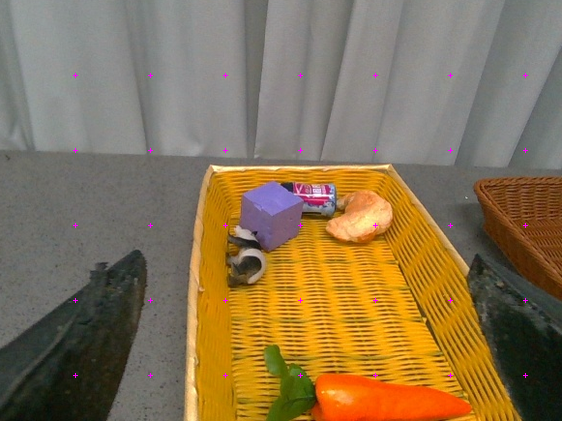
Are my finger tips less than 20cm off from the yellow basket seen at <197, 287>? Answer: nope
